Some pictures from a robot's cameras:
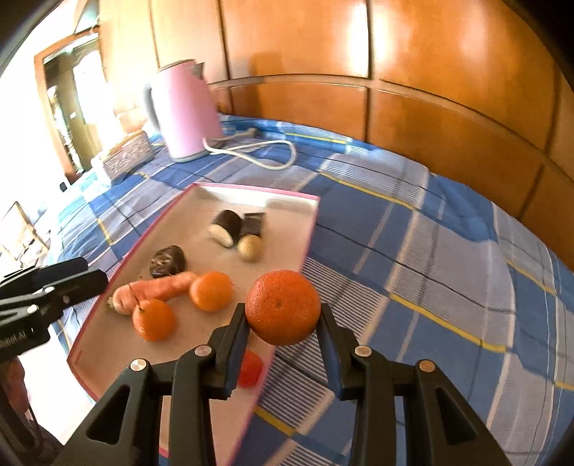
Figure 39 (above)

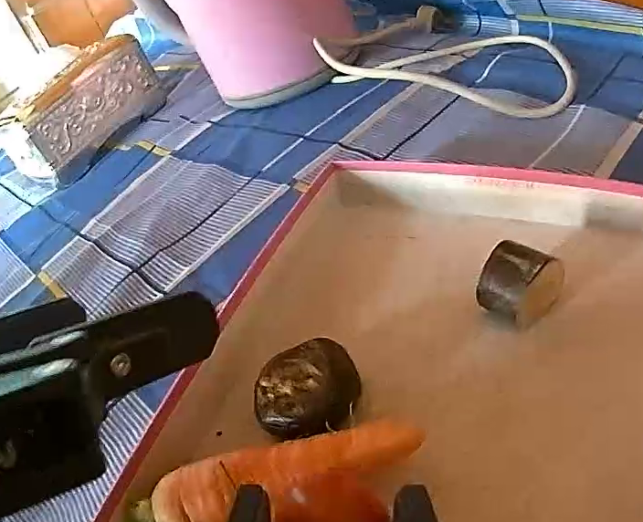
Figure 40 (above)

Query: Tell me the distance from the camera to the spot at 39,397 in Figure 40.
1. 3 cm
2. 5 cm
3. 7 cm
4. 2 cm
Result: 3
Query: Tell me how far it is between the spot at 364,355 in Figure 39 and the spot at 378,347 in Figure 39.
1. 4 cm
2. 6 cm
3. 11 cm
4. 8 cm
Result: 3
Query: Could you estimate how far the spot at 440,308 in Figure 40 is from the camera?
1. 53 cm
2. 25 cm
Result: 2
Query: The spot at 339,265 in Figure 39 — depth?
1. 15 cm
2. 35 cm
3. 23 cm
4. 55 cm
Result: 3
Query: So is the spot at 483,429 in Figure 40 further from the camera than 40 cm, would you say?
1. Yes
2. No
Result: 2
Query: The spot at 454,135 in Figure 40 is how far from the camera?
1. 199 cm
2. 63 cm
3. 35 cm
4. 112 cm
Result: 3
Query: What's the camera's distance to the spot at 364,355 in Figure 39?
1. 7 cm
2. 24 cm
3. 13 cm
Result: 1
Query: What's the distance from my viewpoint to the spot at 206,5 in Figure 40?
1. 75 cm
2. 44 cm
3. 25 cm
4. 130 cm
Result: 2
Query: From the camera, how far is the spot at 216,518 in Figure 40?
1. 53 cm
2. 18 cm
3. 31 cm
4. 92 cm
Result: 2
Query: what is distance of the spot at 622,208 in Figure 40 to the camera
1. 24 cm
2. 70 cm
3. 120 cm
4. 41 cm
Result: 1
